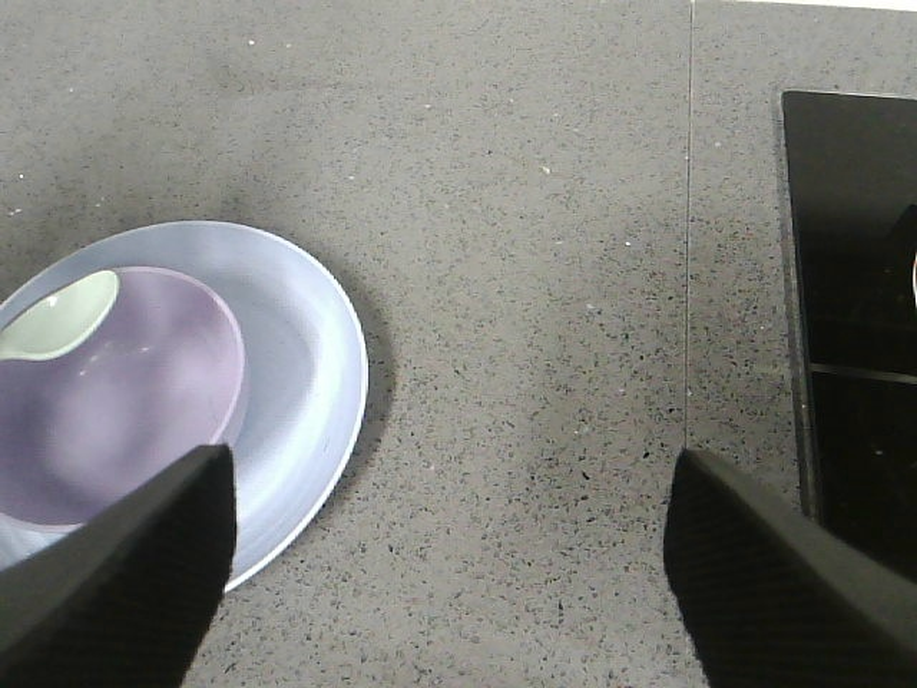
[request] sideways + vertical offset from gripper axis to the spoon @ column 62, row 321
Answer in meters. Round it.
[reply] Left: 0.21 metres and down: 0.06 metres.
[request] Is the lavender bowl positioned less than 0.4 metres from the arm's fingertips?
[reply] Yes.
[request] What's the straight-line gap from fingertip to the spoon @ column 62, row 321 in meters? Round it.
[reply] 0.34 metres.
